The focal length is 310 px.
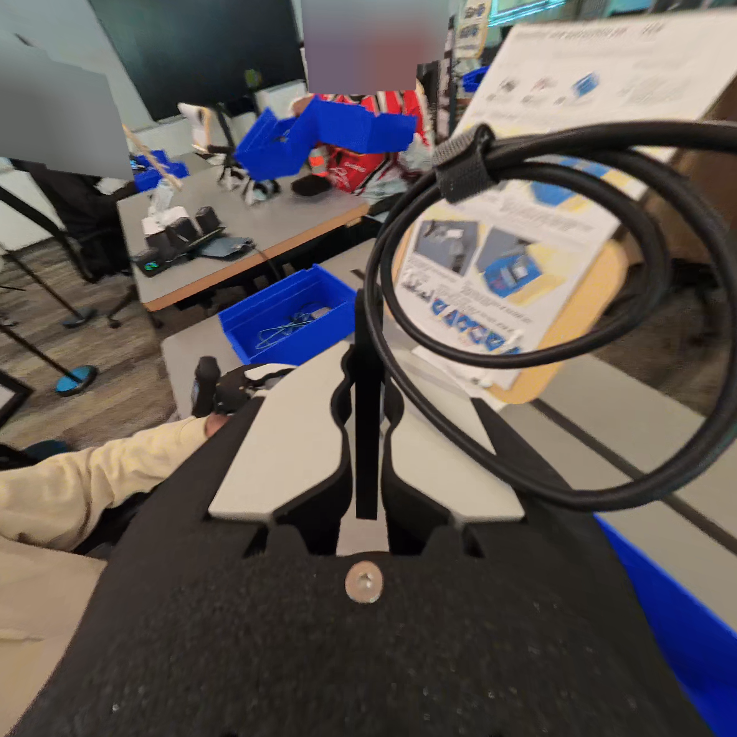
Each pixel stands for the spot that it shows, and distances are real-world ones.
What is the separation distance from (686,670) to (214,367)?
2.230 ft

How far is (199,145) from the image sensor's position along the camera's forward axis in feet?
6.679

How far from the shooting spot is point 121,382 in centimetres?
196.0

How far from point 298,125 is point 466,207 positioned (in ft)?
2.682

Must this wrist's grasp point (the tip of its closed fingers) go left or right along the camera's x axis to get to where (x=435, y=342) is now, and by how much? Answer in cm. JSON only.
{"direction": "right", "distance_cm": 2.2}

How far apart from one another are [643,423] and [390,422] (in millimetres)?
618

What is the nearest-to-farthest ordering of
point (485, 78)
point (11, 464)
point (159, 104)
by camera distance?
point (485, 78) < point (11, 464) < point (159, 104)

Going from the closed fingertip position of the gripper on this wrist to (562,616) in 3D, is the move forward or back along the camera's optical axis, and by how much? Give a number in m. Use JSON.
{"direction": "back", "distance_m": 0.098}

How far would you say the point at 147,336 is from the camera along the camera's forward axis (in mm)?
2251

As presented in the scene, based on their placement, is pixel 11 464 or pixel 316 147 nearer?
pixel 11 464

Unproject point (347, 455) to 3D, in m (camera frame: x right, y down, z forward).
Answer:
(-0.005, 0.022, 0.077)

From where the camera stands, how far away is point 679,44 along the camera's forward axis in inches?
12.38

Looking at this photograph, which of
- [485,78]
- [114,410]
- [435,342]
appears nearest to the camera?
[435,342]

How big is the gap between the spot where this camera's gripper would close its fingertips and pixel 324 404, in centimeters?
5.7

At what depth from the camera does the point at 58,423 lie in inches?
70.85

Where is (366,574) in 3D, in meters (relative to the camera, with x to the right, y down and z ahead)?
(0.000, 0.034, 0.051)

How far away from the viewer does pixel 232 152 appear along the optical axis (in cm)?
133.8

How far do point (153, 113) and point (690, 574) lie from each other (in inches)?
175.01

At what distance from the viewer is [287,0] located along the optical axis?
3.062 m

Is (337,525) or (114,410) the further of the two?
(114,410)

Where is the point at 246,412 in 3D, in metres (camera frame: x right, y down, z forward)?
(-0.035, 0.013, 0.088)

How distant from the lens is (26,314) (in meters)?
2.764

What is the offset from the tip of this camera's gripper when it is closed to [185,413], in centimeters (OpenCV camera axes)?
(-40.9, 11.0, 55.0)

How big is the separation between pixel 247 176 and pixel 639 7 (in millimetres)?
3455

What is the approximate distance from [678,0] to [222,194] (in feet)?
6.019

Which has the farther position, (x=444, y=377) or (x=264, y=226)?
(x=264, y=226)

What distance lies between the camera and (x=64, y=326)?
252.6 cm
